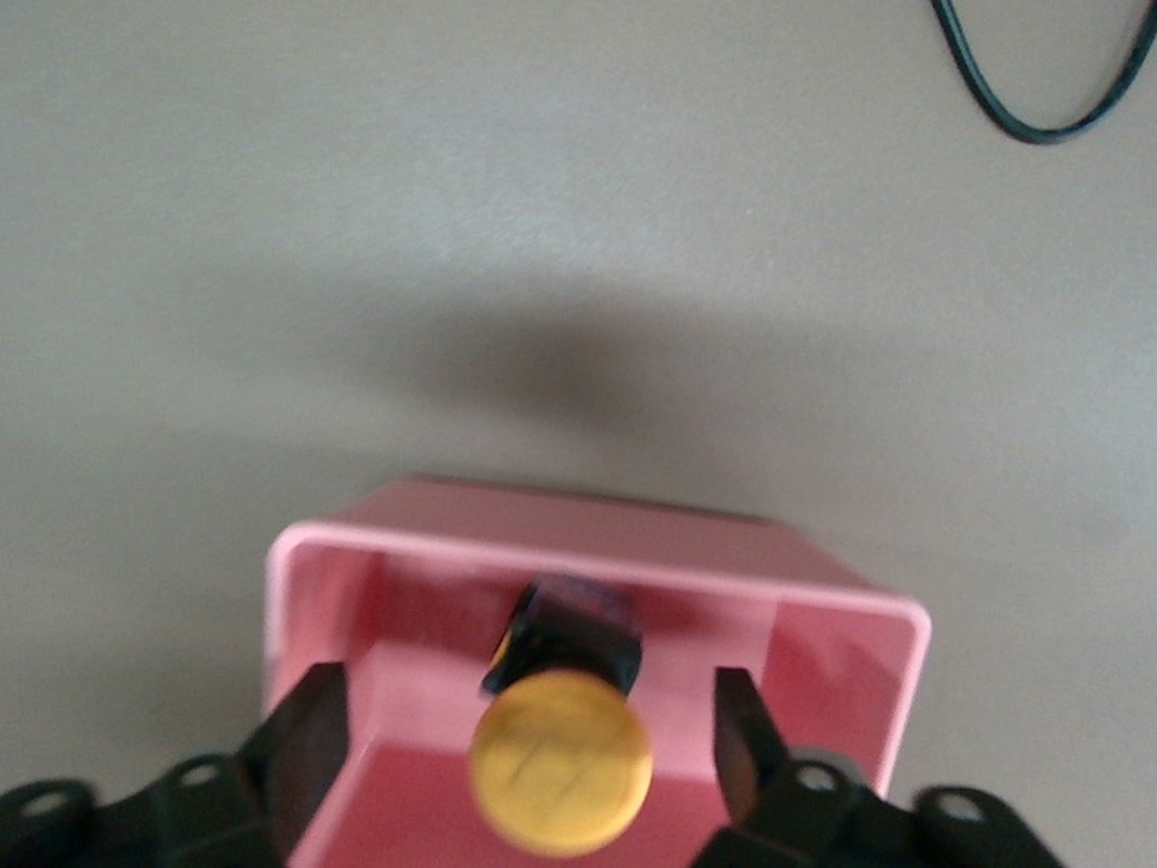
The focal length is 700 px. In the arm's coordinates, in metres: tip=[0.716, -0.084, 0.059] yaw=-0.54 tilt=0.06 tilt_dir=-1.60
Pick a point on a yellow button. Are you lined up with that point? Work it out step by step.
Yellow button: pixel (561, 749)
Going straight down, the gripper lands at: (537, 691)
Offset right in the image ≈ 0.006 m
Offset up in the image ≈ -0.004 m
Image right, in the arm's axes = (cos(yaw), sin(yaw)) = (cos(-0.54), sin(-0.54)) = (0.858, -0.514)
Image up, in the arm's axes = (-sin(yaw), cos(yaw)) = (0.514, 0.858)
Move = offset right · image right + offset up · image up = 0.006 · (0.858, -0.514) + (-0.004) · (0.514, 0.858) = (0.003, -0.007) m
Target = tip + move = (0.716, -0.084) + (0.003, -0.007) = (0.719, -0.091) m
Distance to move = √(0.003² + (-0.007)²) = 0.008 m
Lined up (within 0.02 m)? 0.008 < 0.02, so yes
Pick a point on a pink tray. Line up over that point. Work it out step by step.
Pink tray: pixel (400, 586)
Going straight down, the gripper lands at: (537, 691)
Offset right in the image ≈ -0.046 m
Offset up in the image ≈ 0.001 m
Image right, in the arm's axes = (cos(yaw), sin(yaw)) = (cos(-0.54), sin(-0.54)) = (0.858, -0.514)
Image up, in the arm's axes = (-sin(yaw), cos(yaw)) = (0.514, 0.858)
Move = offset right · image right + offset up · image up = -0.046 · (0.858, -0.514) + 0.001 · (0.514, 0.858) = (-0.039, 0.025) m
Target = tip + move = (0.716, -0.084) + (-0.039, 0.025) = (0.677, -0.059) m
Distance to move = √((-0.039)² + 0.025²) = 0.046 m
Lined up to begin with (within 0.02 m)? 0.046 ≥ 0.02, so no
